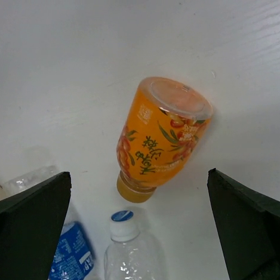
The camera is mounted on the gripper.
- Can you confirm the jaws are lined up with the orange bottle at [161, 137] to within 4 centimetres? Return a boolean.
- true
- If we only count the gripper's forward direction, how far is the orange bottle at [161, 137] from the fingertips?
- The remaining forward travel before the fingers are even with the orange bottle at [161, 137] is 33 millimetres.
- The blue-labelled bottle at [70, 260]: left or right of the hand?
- Horizontally, the blue-labelled bottle at [70, 260] is offset from the gripper to the left.
